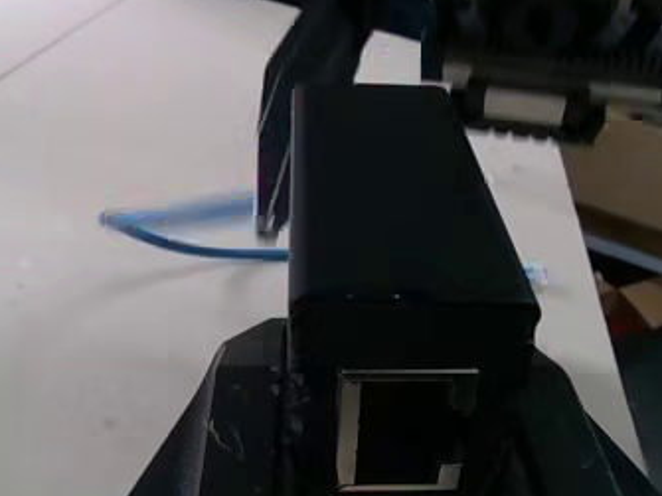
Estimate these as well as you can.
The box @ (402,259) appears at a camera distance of 7 cm.
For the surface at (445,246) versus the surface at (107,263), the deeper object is the surface at (107,263).
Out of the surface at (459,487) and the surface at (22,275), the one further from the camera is the surface at (22,275).
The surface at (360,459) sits 7 cm from the camera.
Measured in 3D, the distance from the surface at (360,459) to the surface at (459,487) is 1 cm.
